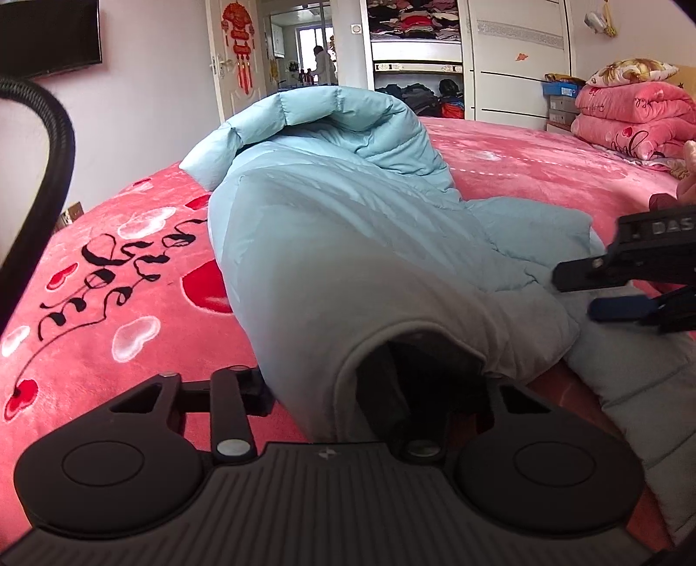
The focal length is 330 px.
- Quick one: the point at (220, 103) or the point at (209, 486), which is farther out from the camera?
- The point at (220, 103) is the more distant one.
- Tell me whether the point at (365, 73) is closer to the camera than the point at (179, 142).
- no
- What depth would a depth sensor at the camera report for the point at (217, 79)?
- It's 2.00 m away.
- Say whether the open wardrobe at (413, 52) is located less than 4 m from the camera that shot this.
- yes
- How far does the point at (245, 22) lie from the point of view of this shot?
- It's about 2.10 m away.
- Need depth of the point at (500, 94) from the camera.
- Depth: 1.92 m.
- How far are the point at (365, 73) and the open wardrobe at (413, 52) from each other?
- Straight line: 0.42 m.
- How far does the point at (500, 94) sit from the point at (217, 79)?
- Straight line: 2.11 m.
